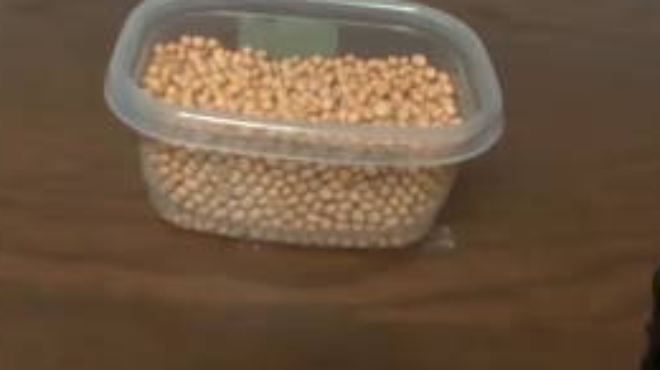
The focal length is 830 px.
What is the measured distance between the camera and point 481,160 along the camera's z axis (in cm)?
42.5

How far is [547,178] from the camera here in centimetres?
42.0

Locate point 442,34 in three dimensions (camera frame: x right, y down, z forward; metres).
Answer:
(0.051, -0.070, 0.384)

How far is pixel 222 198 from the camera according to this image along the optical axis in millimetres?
335

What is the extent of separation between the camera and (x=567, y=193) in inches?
16.23

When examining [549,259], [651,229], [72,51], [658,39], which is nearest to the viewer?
[549,259]

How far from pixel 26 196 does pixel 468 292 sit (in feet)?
0.638

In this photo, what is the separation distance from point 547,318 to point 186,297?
0.463 ft

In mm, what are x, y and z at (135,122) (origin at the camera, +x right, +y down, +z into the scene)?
(-73, -23, 304)

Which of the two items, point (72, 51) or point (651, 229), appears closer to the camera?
point (651, 229)

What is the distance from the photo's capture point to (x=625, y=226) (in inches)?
15.61

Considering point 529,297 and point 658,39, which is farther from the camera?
point 658,39

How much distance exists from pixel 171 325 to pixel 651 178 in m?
0.251

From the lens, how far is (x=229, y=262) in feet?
1.138

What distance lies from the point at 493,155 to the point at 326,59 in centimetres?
10.2

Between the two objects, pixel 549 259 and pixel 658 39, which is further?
pixel 658 39

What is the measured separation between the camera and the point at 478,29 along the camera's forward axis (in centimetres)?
54.1

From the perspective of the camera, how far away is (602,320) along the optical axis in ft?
1.142

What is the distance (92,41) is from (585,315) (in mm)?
301

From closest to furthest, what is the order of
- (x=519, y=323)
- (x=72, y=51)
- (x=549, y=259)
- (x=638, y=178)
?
(x=519, y=323) < (x=549, y=259) < (x=638, y=178) < (x=72, y=51)

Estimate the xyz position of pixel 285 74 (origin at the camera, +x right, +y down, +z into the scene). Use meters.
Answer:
(-0.021, -0.051, 0.374)

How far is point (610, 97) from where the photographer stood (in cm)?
48.8

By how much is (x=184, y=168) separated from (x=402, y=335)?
0.343ft
